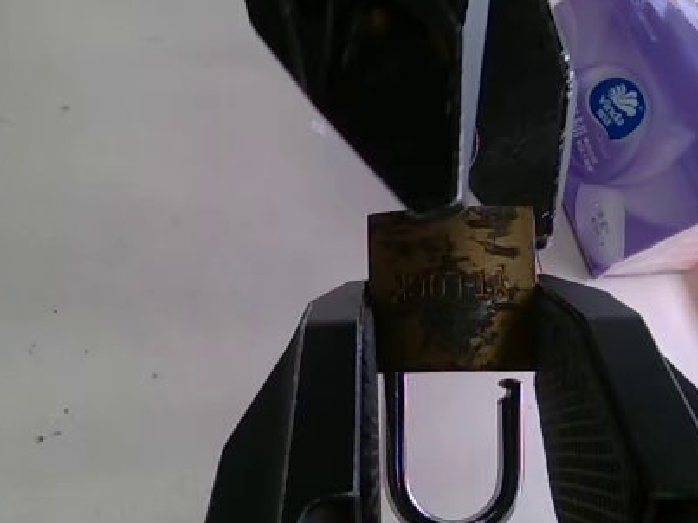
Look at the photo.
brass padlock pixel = (452,290)
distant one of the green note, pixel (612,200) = Green note not found.
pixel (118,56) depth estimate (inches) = 8
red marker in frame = No.
